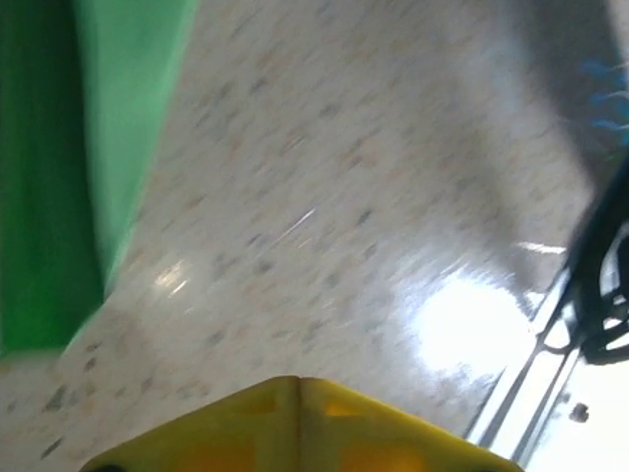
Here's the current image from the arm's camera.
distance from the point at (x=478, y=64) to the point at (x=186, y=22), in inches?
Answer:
~4.3 in
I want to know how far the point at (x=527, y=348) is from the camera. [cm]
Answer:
I'd say 23.0 cm.
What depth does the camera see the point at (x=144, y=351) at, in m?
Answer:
Roughly 0.097 m.
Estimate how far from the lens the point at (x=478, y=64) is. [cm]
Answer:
Roughly 17.3 cm.
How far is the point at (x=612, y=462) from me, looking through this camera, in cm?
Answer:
35.3 cm.
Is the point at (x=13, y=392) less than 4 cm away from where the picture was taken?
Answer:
No
